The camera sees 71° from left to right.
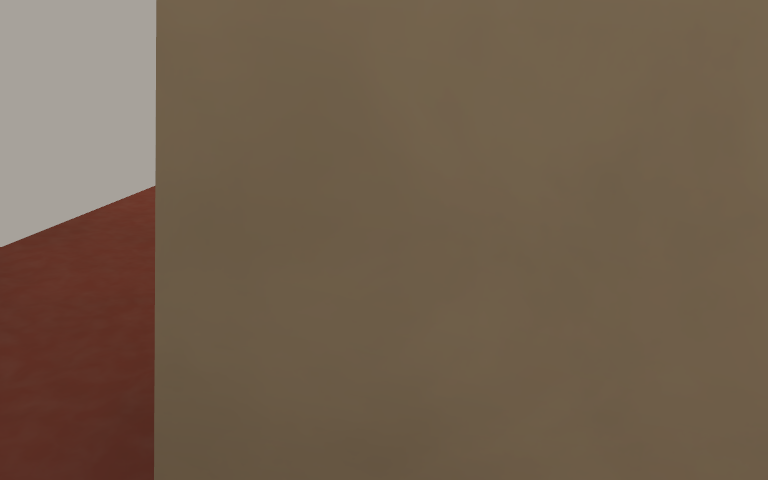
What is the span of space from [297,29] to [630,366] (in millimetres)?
355

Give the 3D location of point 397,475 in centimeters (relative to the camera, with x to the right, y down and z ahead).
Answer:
(1.2, 20.5, 47.4)

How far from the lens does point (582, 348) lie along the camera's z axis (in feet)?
1.392

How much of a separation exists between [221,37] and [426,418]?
33.5cm

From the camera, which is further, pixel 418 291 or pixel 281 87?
pixel 418 291

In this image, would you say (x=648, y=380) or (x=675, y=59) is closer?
(x=675, y=59)

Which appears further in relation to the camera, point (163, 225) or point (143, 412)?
point (143, 412)

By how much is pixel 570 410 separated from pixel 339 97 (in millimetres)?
306

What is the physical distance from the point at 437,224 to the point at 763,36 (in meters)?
0.244

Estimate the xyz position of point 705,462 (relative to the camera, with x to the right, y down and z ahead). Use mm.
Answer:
(263, 182, 444)

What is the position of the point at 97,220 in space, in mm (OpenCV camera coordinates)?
(-862, -59, 1633)

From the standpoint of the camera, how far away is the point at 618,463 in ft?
1.481

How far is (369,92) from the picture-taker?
382 mm

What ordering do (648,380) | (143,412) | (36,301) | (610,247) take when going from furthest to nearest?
1. (36,301)
2. (143,412)
3. (648,380)
4. (610,247)

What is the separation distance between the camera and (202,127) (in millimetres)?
399

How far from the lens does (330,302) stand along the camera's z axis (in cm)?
43.1

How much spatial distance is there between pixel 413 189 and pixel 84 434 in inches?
25.92

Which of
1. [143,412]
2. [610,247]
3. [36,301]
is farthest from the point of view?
[36,301]

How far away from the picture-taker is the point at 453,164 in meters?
0.391

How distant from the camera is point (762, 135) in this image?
368 mm

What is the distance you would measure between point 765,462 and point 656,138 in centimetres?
28.5

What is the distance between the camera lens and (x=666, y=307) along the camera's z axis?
409 millimetres

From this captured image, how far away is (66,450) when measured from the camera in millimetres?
736
